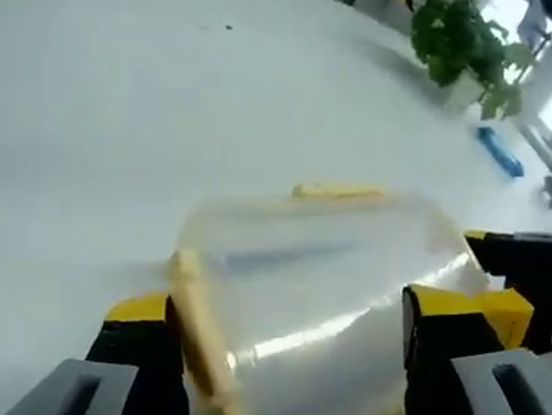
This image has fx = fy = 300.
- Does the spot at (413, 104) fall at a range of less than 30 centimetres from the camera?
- No.
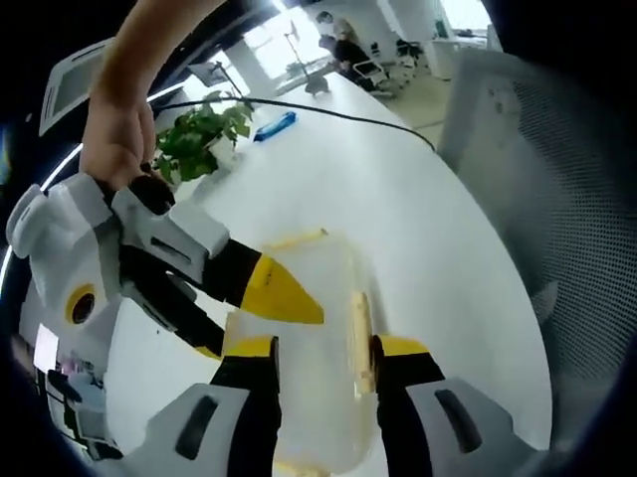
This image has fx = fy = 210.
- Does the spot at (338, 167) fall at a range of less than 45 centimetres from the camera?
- Yes.
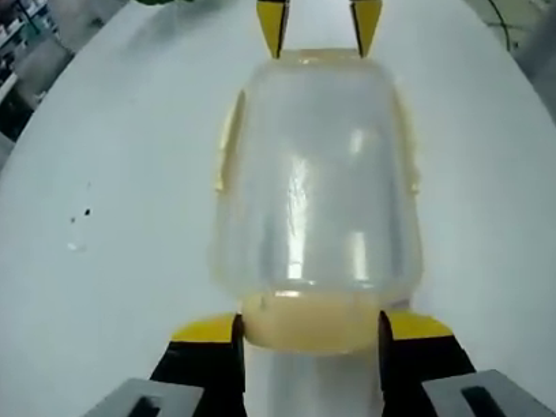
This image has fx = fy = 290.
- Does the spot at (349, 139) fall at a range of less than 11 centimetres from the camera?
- No.
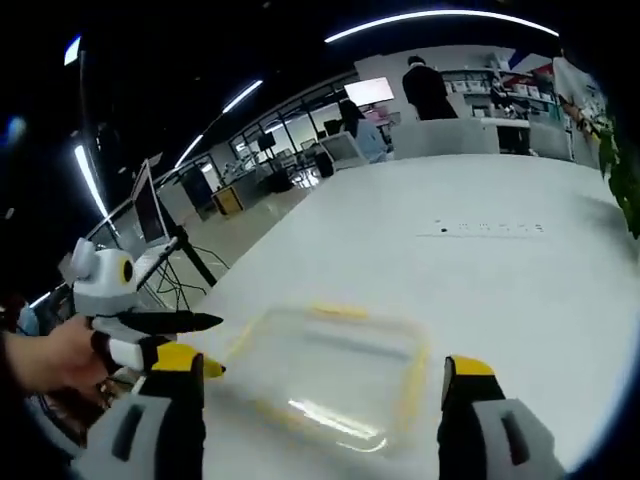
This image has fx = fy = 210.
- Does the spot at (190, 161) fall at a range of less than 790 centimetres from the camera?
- Yes.
